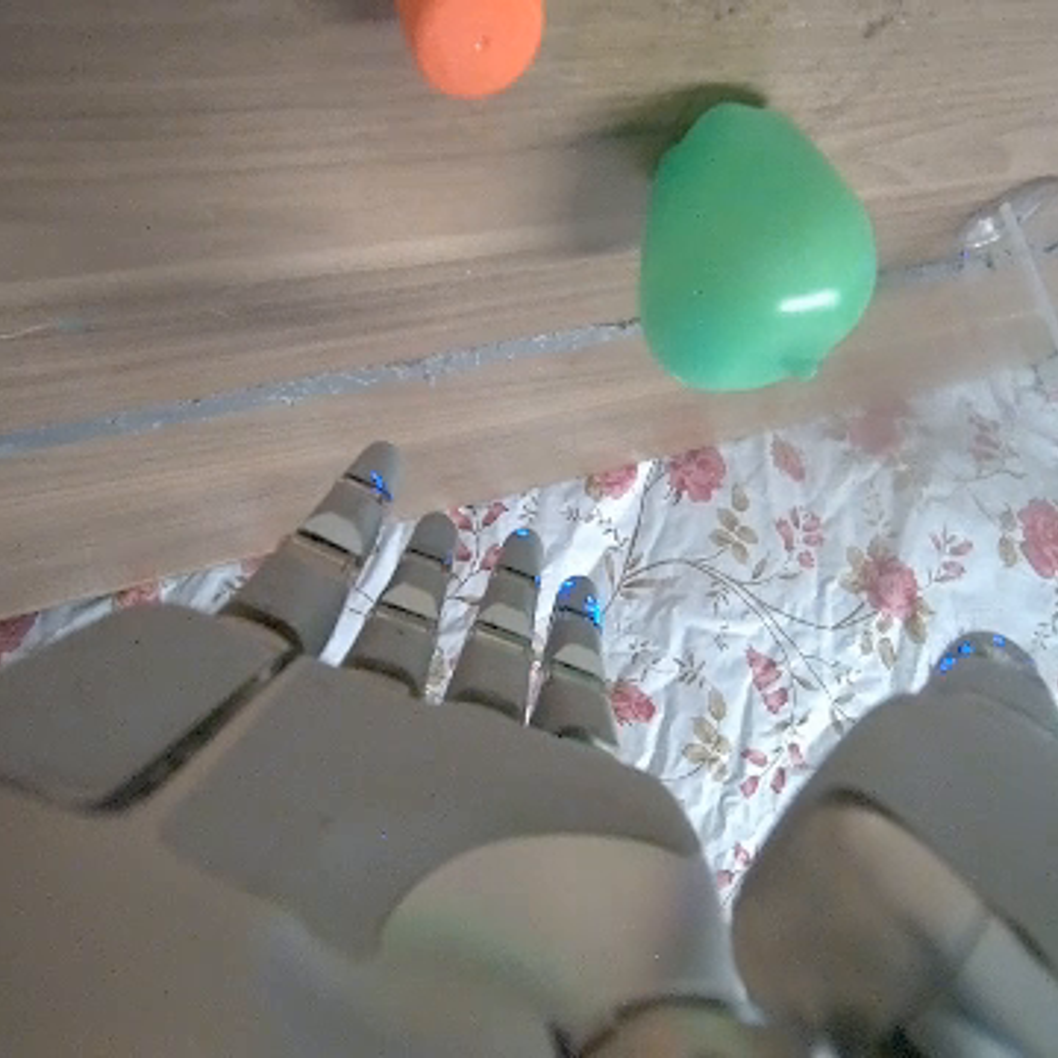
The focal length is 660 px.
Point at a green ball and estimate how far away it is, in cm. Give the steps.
Position in the image: (756, 242)
Opposite edges: (652, 169), (833, 350)
Size in pixels = √((833 − 652)² + (350 − 169)²) = 256 px
Physical size ≈ 7.5 cm
Distance from the camera = focal length × physical size / size in pixels = 660 × 7.5 / 256 = 19.3 cm
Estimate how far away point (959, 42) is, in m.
0.204
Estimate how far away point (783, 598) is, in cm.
59.4
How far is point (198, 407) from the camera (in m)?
0.266
